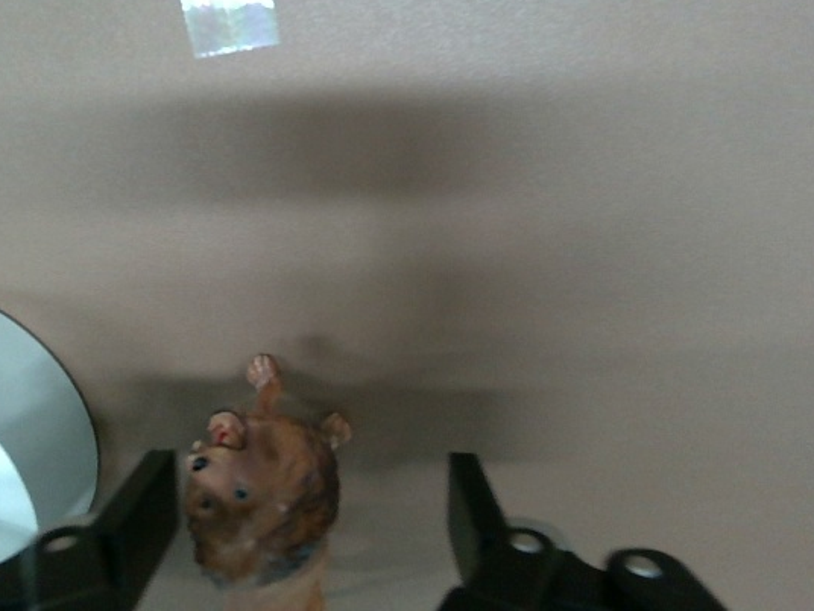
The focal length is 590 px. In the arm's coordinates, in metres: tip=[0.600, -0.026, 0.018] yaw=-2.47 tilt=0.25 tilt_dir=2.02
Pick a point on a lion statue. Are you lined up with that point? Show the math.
Lion statue: pixel (258, 491)
Where the gripper would land: (312, 475)
Offset right in the image ≈ -0.007 m
Offset up in the image ≈ 0.023 m, ignoring height (the point only appears below the landing spot because of the viewpoint)
Image right, in the arm's axes = (cos(yaw), sin(yaw)) = (cos(-2.47), sin(-2.47)) = (-0.783, -0.622)
Image up, in the arm's axes = (-sin(yaw), cos(yaw)) = (0.622, -0.783)
Move = offset right * image right + offset up * image up = -0.007 * (-0.783, -0.622) + 0.023 * (0.622, -0.783) = (0.020, -0.014) m
Goal = tip + move = (0.600, -0.026) + (0.020, -0.014) = (0.620, -0.040) m
Distance to move = sqrt(0.020^2 + (-0.014)^2) = 0.024 m
Lined up (within 0.02 m)? 0.024 >= 0.02, so no
